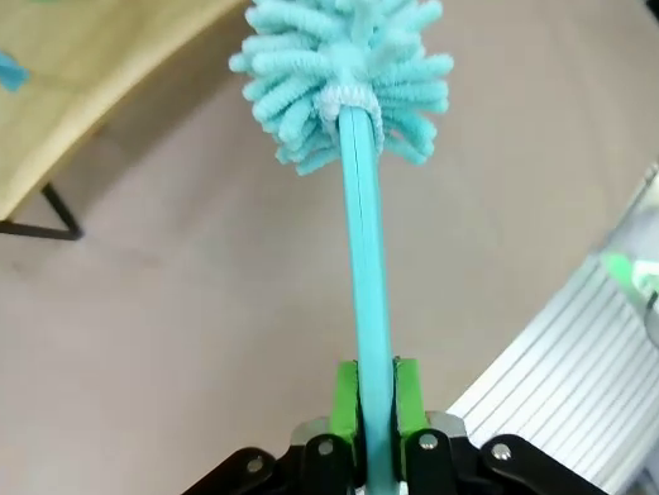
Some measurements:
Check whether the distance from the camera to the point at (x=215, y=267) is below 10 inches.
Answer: No
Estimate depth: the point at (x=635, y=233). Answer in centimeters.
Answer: 65.4 centimeters
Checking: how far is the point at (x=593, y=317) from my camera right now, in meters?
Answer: 0.659 meters
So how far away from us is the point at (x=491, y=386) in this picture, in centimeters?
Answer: 63.1 centimeters
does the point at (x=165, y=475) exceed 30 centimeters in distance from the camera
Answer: Yes
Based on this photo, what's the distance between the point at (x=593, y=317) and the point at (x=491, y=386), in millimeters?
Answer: 216 millimeters
